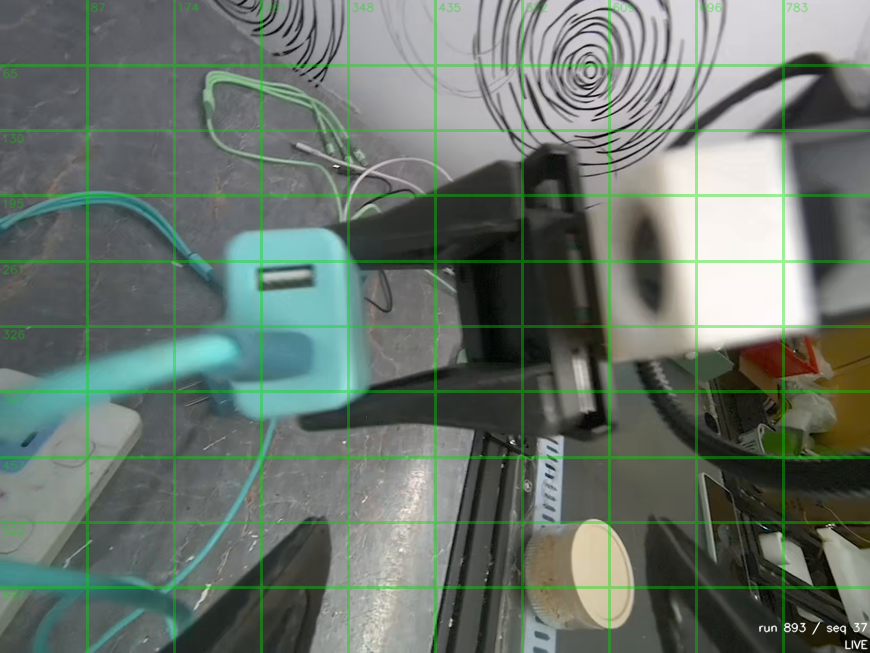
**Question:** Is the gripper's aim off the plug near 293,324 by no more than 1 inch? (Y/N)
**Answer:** N

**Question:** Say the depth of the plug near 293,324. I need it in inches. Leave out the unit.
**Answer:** 3

